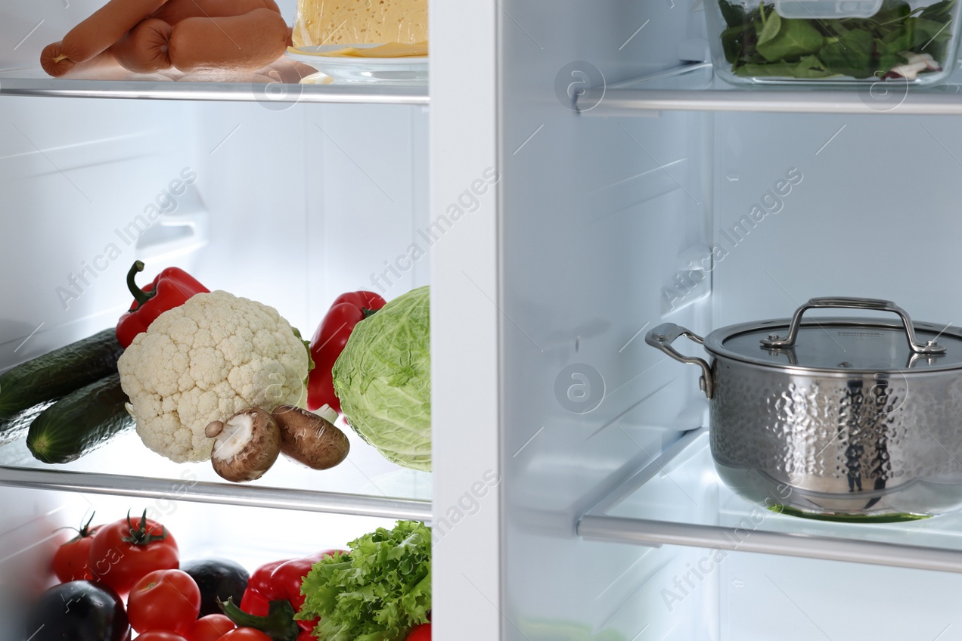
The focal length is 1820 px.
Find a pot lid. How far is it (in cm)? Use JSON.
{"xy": [855, 342], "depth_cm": 129.5}
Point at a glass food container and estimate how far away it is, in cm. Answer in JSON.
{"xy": [838, 18], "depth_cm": 122.6}
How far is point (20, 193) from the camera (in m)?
1.501
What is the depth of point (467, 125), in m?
1.126
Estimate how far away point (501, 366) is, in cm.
113.5
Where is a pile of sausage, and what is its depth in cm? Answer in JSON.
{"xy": [172, 27], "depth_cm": 141.5}
